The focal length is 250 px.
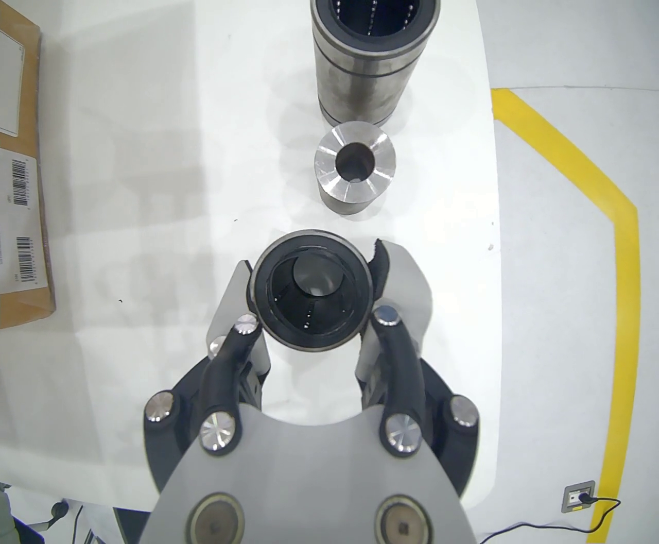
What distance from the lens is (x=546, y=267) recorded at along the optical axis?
0.703 metres

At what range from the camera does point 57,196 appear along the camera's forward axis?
17.5 cm

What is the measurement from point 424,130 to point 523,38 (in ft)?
3.211

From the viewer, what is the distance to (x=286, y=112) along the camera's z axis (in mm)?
162

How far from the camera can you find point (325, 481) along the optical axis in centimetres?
5.0

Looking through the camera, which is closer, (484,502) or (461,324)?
(461,324)

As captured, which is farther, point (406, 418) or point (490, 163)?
point (490, 163)

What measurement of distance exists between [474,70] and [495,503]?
1.246 metres

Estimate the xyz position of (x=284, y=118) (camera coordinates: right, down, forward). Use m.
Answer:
(-0.025, -0.096, 0.162)

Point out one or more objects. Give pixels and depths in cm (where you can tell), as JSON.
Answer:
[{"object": "small steel bushing", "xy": [355, 172], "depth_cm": 11.9}, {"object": "black-ended steel bearing", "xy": [312, 295]}, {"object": "larger bearing", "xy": [373, 56], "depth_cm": 9.0}]

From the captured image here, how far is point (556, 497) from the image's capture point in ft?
2.395

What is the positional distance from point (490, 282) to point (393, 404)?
13.7 centimetres

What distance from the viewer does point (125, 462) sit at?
7.42 inches

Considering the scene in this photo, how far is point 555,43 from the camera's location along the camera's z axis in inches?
26.21

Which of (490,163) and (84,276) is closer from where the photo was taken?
(490,163)

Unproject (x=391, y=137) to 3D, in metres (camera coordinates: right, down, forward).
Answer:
(0.045, -0.081, 0.158)

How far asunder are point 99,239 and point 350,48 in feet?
0.681

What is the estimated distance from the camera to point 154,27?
162 millimetres
